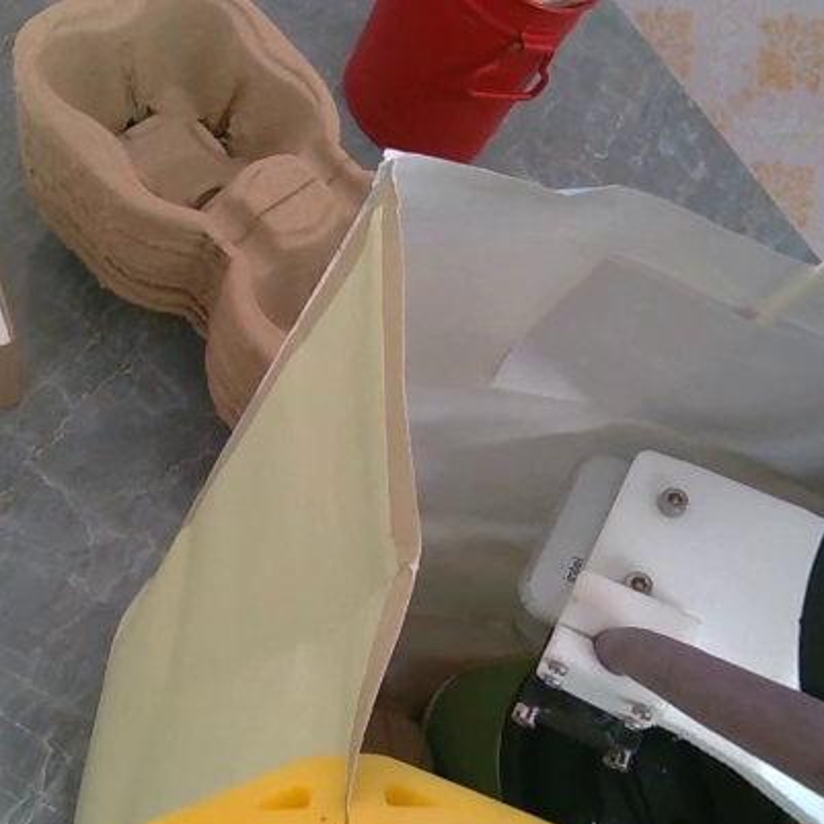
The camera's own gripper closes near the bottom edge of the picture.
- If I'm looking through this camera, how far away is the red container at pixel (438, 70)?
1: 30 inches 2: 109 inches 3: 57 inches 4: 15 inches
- 4
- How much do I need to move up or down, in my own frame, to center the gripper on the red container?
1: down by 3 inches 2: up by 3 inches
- 2
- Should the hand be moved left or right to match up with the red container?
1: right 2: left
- 1
